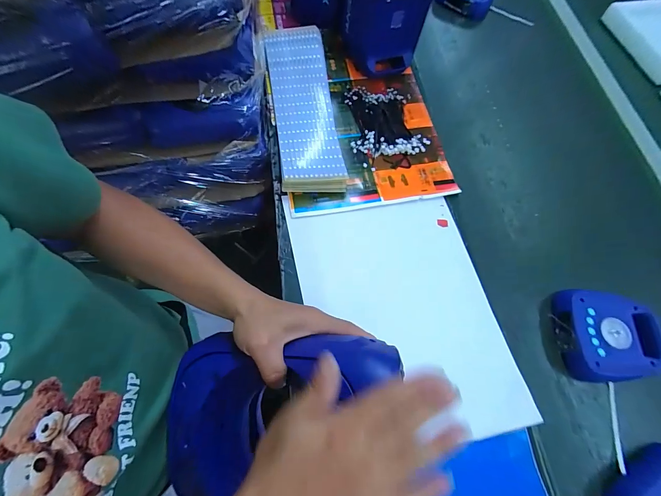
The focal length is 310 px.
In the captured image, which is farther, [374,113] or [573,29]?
[573,29]

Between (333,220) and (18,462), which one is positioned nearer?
(18,462)

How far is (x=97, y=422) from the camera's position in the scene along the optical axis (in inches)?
9.11

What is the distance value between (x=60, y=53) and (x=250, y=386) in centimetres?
53.5

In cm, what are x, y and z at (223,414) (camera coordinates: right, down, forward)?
(-10.1, 15.7, 29.0)

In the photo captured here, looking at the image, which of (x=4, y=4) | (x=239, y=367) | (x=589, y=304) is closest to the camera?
(x=239, y=367)

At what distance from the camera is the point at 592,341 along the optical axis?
52.9 centimetres

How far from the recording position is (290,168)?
2.066 feet

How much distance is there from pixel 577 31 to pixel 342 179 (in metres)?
0.795

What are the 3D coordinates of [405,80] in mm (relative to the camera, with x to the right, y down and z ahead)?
(189, -419, 768)

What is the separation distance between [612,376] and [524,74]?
76.1cm

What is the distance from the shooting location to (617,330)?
53.8cm

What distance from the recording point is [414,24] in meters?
0.667

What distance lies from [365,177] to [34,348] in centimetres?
59.4

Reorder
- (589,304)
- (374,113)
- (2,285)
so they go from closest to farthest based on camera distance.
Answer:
1. (2,285)
2. (589,304)
3. (374,113)

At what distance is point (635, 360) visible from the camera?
52.0 cm

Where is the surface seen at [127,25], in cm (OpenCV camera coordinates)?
(-29.4, -32.2, 44.5)

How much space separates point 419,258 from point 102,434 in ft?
1.805

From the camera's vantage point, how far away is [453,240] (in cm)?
61.9

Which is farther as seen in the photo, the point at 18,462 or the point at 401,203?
the point at 401,203

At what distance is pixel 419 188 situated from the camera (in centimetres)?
65.7

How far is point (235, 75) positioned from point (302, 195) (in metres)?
0.250

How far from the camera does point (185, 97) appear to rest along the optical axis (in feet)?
1.886
